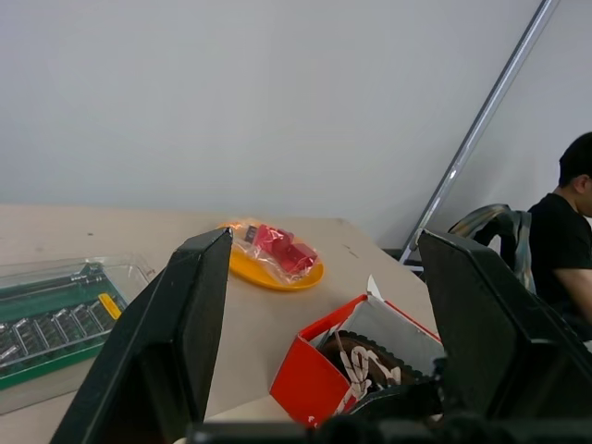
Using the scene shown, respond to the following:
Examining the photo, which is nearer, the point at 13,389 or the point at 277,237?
the point at 13,389

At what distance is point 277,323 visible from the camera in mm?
467

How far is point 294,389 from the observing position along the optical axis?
0.347 metres

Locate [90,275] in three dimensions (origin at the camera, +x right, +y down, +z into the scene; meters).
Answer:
(-0.219, 0.057, 0.384)

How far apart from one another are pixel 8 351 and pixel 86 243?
18.5 cm

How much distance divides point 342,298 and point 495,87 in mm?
997

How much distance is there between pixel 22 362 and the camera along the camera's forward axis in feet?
0.924

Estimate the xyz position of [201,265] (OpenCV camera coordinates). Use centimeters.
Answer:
(-1.9, 0.9, 7.5)

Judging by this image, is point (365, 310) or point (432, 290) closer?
point (432, 290)

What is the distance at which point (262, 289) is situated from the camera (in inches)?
20.37

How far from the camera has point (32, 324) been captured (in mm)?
311

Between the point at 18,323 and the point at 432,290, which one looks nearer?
the point at 432,290

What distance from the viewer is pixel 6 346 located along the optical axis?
28.8cm

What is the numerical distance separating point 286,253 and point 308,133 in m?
0.397

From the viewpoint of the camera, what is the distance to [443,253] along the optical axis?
8.9 centimetres

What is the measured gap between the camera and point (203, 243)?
83 mm

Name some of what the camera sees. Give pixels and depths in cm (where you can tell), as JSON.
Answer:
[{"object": "dark brown shoes", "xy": [360, 358], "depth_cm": 32.3}, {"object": "person", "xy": [566, 242]}]

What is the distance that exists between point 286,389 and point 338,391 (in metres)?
0.062
